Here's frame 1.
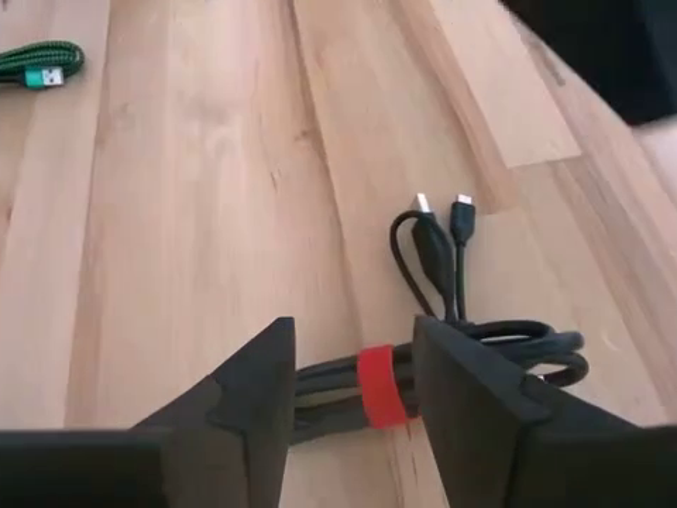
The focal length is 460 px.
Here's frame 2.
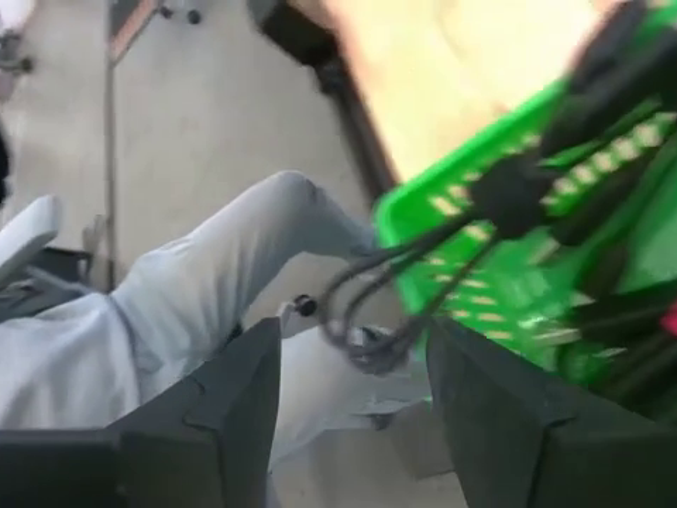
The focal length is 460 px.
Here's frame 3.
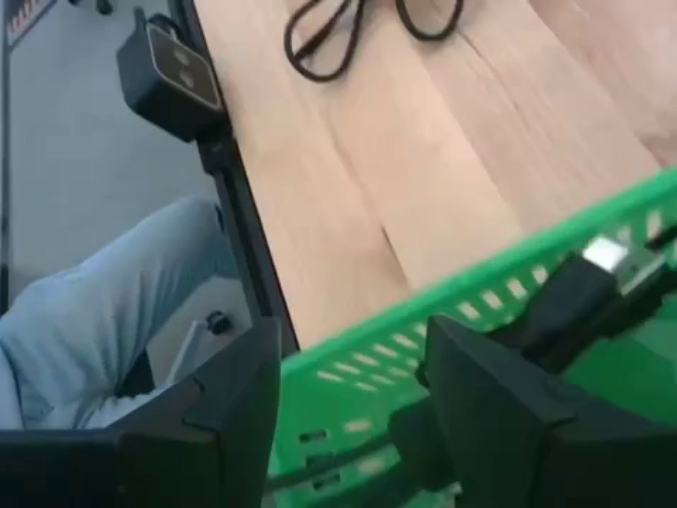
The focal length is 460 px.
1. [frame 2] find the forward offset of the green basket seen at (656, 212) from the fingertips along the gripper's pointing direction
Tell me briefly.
Approximately 0.054 meters.
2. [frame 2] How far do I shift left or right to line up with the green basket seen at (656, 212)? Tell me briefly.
That's 0.106 meters right.
